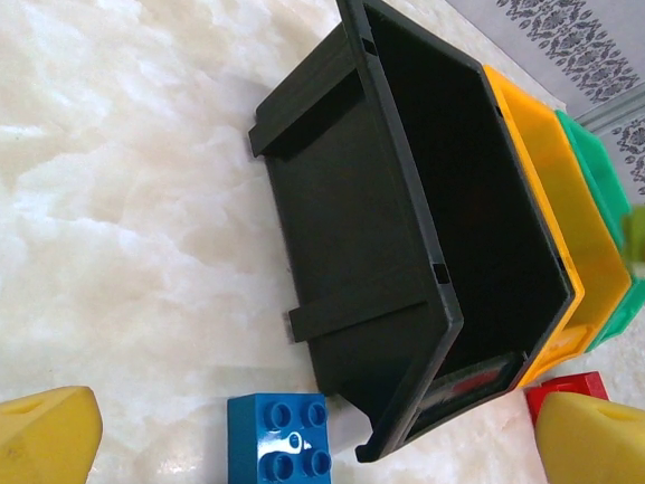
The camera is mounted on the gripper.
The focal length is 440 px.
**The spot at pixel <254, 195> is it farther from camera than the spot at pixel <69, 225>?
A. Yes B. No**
A.

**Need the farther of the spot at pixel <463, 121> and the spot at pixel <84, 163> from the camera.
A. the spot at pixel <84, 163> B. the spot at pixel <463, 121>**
B.

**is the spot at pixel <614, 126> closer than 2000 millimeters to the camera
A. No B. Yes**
B.

